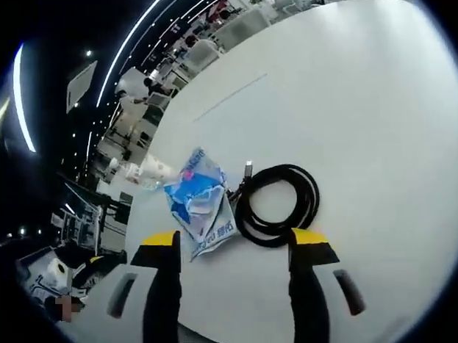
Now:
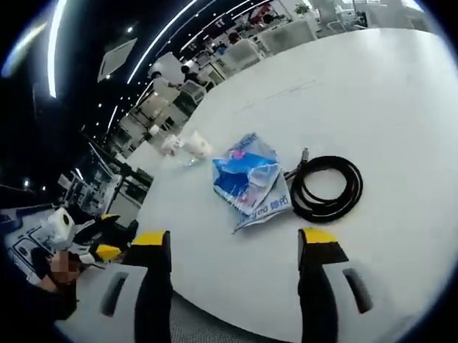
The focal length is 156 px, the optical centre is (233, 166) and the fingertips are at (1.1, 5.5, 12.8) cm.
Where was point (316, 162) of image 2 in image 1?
[262, 176]
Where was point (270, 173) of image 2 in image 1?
[213, 198]
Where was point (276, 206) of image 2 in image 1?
[222, 232]
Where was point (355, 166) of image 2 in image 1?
[307, 172]
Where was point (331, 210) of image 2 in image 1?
[280, 232]
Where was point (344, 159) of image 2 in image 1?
[295, 166]
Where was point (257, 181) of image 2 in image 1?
[200, 209]
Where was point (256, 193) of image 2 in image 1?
[202, 221]
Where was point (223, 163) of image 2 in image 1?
[176, 188]
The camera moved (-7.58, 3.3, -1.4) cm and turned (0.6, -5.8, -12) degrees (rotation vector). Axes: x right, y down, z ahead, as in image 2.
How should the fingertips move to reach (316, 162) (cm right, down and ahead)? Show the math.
Match in image 1: (262, 176)
Lens distortion: too large to triangulate
Estimated depth ≈ 22.0 cm
Right of the camera ≈ 13.1 cm
Down from the camera ≈ -0.5 cm
From the fingertips = (right, down, depth) - fingertips = (13.1, -0.5, 22.0) - (1.1, 5.5, 12.8) = (12.0, -6.0, 9.2) cm
Would the fingertips close on that exact spot? no
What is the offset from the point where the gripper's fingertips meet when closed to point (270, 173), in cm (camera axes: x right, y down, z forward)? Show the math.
Match in image 1: (213, 198)
Lens distortion: small
With the camera's turn undone = (213, 198) rotated by (-0.6, 5.8, 12) degrees = (222, 196)
Parallax in x = 222 - 270 = -48 px
Pixels from centre = 222 - 233 = -11 px
Depth = (focal length * move right - pixels from centre * move ahead) / parallax = (156 * (-7.58) - (-11) * (-1.4)) / (-48) = (-1182.48 - 15.4) / (-48) = -1197.88 / (-48) = 25.0 cm
Right of the camera ≈ 6.1 cm
Down from the camera ≈ 1.3 cm
From the fingertips = (right, down, depth) - fingertips = (6.1, 1.3, 25.0) - (1.1, 5.5, 12.8) = (5.0, -4.2, 12.2) cm
Would the fingertips close on that exact spot? no
